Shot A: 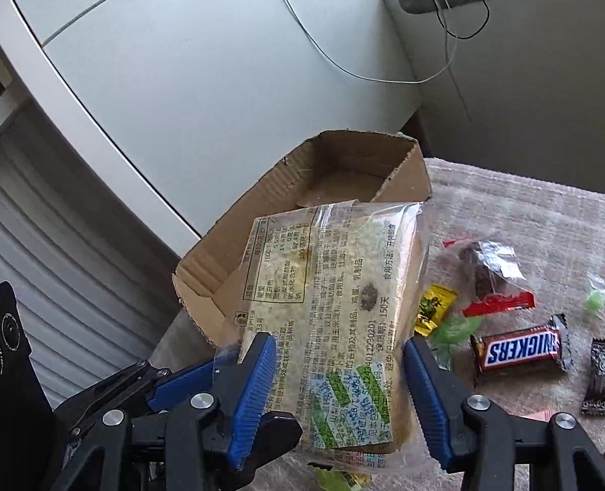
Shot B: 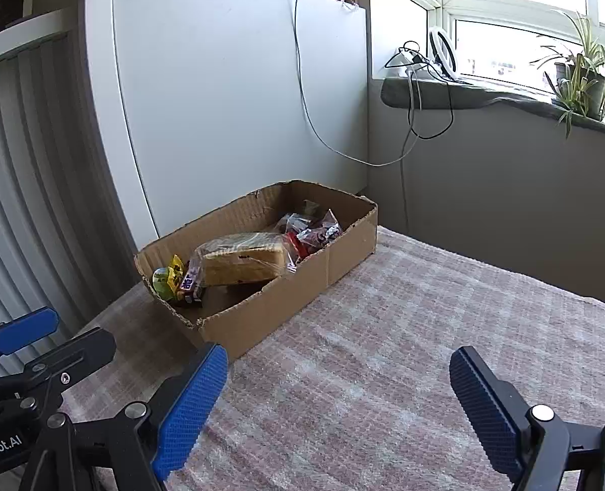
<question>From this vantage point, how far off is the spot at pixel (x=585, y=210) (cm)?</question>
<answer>48.0 cm.</answer>
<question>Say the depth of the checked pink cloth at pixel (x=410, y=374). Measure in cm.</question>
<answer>23.6 cm.</answer>
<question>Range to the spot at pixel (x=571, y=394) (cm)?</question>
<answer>17.5 cm.</answer>
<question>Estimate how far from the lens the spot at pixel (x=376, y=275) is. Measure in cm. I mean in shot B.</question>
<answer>34.7 cm.</answer>
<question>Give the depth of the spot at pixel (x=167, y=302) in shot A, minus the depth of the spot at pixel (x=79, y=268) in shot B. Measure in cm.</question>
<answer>10.2 cm.</answer>
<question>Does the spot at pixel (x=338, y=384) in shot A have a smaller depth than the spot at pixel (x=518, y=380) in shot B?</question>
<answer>Yes.</answer>
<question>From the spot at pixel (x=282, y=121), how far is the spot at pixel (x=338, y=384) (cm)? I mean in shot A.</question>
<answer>43.0 cm.</answer>
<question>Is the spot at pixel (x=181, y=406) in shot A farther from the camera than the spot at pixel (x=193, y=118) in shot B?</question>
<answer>No.</answer>
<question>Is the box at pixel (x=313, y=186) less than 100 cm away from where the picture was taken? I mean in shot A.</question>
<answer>Yes.</answer>
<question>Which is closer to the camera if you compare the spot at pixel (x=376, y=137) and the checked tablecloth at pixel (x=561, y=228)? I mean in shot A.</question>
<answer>The checked tablecloth at pixel (x=561, y=228).</answer>
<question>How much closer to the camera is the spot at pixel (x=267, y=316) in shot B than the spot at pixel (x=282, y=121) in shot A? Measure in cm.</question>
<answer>18.3 cm.</answer>
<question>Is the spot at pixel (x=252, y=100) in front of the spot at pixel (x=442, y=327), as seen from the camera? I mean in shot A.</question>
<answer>No.</answer>
